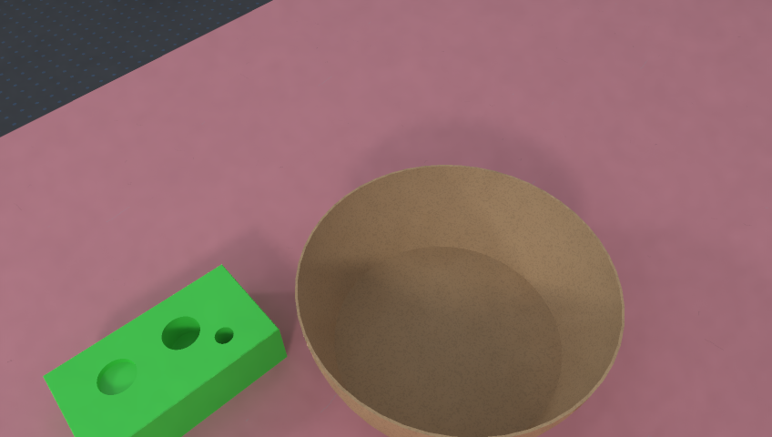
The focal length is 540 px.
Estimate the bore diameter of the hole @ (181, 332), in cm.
2.1
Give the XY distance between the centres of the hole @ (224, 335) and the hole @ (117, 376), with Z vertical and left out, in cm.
5.6
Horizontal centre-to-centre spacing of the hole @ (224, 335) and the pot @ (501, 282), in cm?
12.6
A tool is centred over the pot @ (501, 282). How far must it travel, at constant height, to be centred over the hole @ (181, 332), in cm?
15.0
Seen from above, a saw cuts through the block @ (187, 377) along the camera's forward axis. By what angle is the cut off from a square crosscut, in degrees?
42
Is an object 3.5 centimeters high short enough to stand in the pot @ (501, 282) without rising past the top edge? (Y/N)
Y
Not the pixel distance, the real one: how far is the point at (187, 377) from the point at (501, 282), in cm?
19.5
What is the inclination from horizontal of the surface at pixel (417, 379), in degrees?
0
